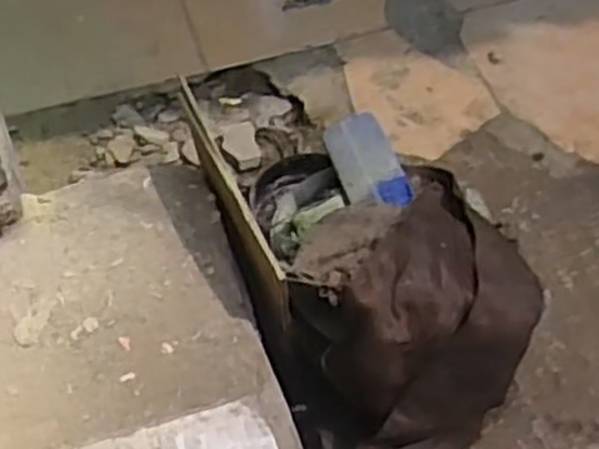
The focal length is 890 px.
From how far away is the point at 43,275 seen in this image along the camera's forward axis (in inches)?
32.26

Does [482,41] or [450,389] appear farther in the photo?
[482,41]

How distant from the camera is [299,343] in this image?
0.92 m

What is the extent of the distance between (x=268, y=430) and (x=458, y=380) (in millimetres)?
219

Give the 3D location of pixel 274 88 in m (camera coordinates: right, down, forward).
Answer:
(-0.041, -0.220, 1.452)

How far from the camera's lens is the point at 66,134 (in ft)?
4.46

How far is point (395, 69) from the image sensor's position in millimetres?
1430

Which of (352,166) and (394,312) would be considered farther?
(352,166)

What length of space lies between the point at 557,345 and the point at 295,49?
2.101 feet

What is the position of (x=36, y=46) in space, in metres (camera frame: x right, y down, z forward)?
(-0.455, -0.308, 1.527)

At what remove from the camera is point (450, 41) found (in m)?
1.49

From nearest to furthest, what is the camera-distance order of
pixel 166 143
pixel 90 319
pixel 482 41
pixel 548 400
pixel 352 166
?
pixel 90 319 < pixel 352 166 < pixel 548 400 < pixel 166 143 < pixel 482 41

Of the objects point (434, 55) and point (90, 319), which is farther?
point (434, 55)

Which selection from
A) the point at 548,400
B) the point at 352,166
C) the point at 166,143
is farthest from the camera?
the point at 166,143

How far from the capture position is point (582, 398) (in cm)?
111.6

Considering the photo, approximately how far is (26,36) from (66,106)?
233 millimetres

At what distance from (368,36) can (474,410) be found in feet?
2.53

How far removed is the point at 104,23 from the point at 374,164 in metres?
0.80

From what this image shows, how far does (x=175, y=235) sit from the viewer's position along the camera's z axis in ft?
2.83

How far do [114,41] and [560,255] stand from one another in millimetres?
816

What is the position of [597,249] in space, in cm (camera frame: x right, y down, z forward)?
(41.7, 3.6, 127.7)

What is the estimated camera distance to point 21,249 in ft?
2.74

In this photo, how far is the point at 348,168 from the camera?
932 mm
